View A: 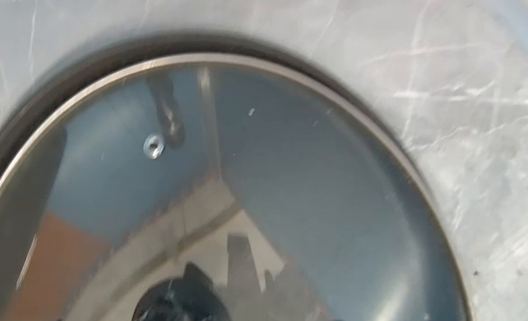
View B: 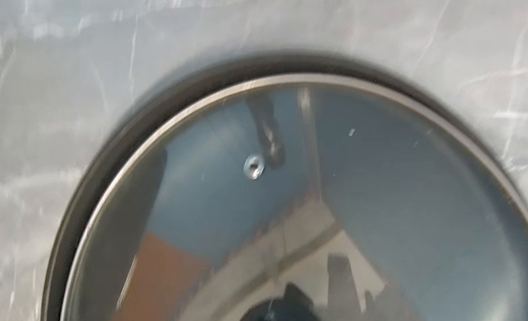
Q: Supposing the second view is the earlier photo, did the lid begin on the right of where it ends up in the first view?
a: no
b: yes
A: b
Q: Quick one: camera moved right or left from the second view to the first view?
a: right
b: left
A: a
